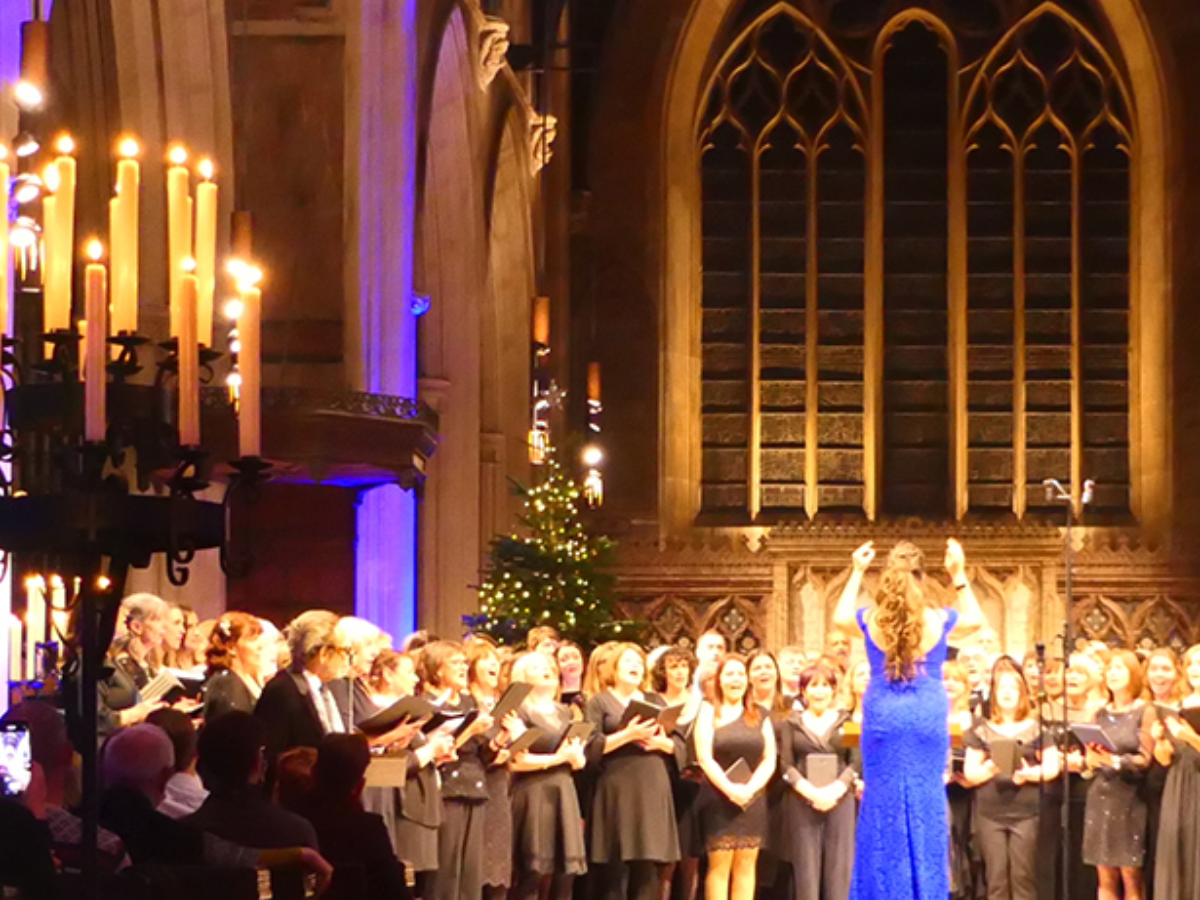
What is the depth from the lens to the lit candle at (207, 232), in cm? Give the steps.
Opposite edges: (206, 157), (205, 329)
Actual size across the line of sight ≈ 43.0 cm
Size in the image = √((206 − 205)² + (329 − 157)²) = 172 px
Focal length ≈ 3160 px
Depth = focal length × actual size / size in the image = 3160 × 43.0 / 172 = 790.0 cm
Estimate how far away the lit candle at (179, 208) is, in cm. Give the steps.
Opposite edges: (178, 141), (176, 294)
Actual size across the line of sight ≈ 37.8 cm
Size in the image = √((178 − 176)² + (294 − 141)²) = 153 px
Depth = focal length × actual size / size in the image = 3160 × 37.8 / 153 = 780.7 cm
